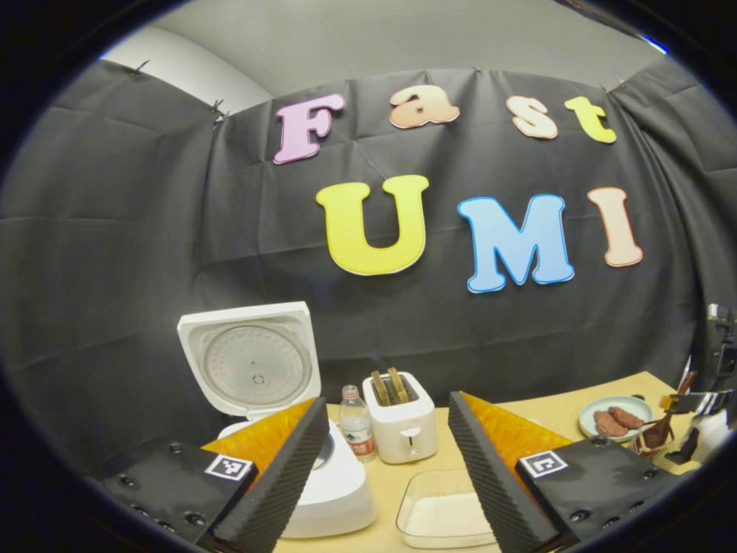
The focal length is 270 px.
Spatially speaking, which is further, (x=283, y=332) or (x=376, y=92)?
(x=376, y=92)

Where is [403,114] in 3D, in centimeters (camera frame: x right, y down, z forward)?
(11.6, -66.6, 80.5)

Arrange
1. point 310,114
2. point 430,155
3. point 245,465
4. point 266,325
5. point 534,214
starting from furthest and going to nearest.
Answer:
1. point 310,114
2. point 430,155
3. point 534,214
4. point 266,325
5. point 245,465

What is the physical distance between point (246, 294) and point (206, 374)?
0.509 m

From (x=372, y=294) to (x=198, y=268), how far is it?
0.690 meters

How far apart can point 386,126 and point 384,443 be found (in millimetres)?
1066

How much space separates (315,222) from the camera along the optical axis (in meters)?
0.856

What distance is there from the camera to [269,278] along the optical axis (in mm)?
880

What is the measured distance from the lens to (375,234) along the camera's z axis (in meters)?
0.824

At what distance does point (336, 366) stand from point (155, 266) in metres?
0.746

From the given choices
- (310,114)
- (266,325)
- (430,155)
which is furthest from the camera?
(310,114)

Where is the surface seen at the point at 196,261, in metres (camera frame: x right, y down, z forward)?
(-0.673, -0.069, 0.894)

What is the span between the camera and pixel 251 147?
91.7 centimetres

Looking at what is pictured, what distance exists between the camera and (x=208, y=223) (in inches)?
36.48

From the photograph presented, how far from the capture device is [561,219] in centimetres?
68.3

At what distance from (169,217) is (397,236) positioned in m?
0.841

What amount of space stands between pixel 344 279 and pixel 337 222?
20.7 centimetres

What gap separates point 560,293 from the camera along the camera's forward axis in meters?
0.689

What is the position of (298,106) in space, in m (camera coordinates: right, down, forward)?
(-0.307, -0.808, 0.889)

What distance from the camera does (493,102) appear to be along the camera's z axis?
2.380ft

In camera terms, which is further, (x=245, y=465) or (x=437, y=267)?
(x=437, y=267)

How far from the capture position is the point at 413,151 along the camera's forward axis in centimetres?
79.8

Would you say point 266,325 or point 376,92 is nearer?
point 266,325
